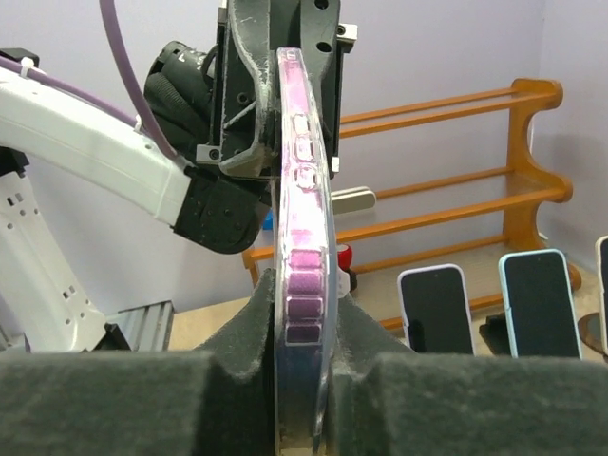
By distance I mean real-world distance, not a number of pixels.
[request] Please give distance of the point at (4,310) from the point at (607,115). Roughly is fine.
[reply] 1035 millimetres
[request] Give me the depth of the point at (354,144). Roughly is fine.
[reply] 696 millimetres
[request] Find the distance between the point at (130,283) and the camera. Roughly is fine.
[reply] 757 millimetres
[request] Does the point at (4,310) appear deeper in the image than the point at (334,37)? (Y/N)
[reply] Y
[request] Need depth of the point at (607,115) from the camera. Roughly is fine.
[reply] 605 millimetres
